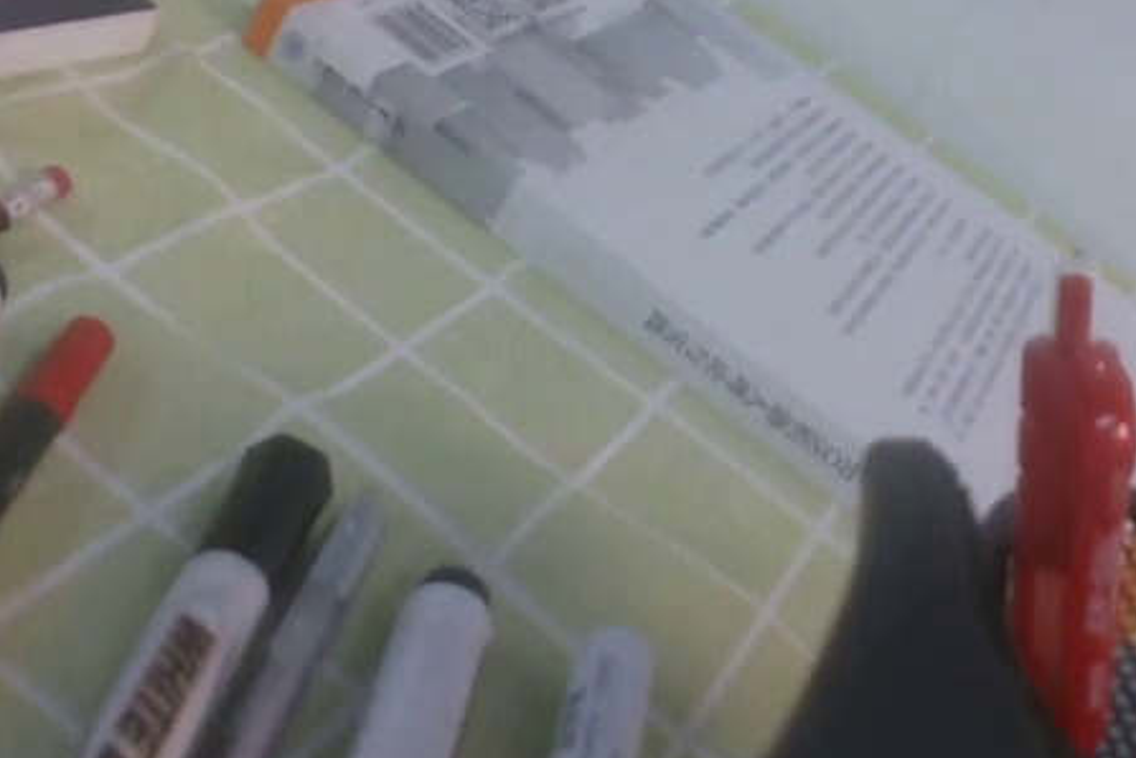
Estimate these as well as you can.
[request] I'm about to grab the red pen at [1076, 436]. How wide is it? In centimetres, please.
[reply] Roughly 1.3 centimetres.
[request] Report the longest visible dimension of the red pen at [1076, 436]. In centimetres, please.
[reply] 5.7 centimetres or so.
